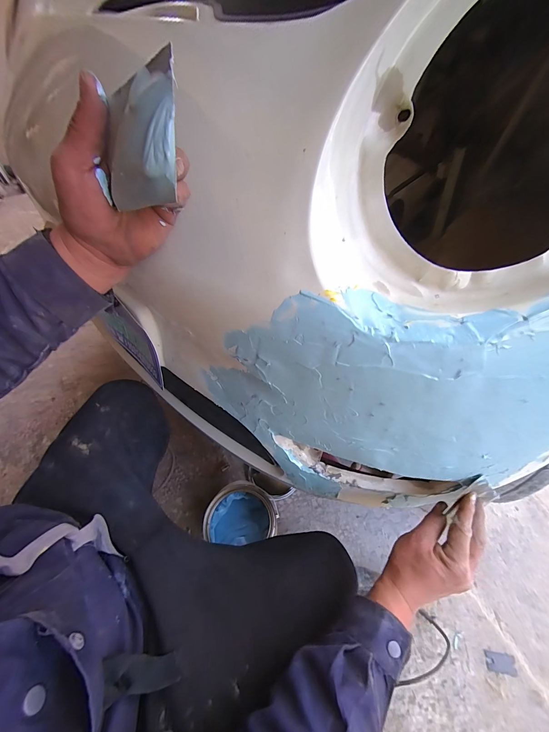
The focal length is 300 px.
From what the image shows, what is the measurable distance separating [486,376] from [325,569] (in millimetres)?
371

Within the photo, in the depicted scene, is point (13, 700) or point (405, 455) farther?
point (405, 455)

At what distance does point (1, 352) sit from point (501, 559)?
104.6cm

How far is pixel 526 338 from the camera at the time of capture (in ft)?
0.82

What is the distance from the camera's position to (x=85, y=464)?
496mm

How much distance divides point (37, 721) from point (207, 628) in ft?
0.72

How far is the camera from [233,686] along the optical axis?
13.69 inches

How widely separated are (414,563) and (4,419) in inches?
51.31

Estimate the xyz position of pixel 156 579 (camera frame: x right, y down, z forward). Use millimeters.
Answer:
(-158, 285, 395)

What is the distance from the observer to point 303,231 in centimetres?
25.8

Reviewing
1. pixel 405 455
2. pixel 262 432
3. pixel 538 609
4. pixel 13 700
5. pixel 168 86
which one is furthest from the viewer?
pixel 538 609

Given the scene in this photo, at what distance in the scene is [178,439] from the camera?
940 mm

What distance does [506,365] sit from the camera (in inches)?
10.50

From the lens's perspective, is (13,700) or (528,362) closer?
(13,700)

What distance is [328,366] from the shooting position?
30.0 centimetres

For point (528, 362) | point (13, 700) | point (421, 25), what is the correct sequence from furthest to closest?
point (528, 362) > point (421, 25) > point (13, 700)

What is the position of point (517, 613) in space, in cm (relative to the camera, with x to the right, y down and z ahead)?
(54.1, 54.9, 65.7)

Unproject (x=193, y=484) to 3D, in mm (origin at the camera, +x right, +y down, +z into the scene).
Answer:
(-236, 345, 858)

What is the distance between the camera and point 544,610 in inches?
25.90

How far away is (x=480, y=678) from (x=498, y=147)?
1043 mm

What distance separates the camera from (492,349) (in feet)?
0.84

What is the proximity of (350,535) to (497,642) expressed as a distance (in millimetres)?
345

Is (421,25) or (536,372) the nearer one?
(421,25)
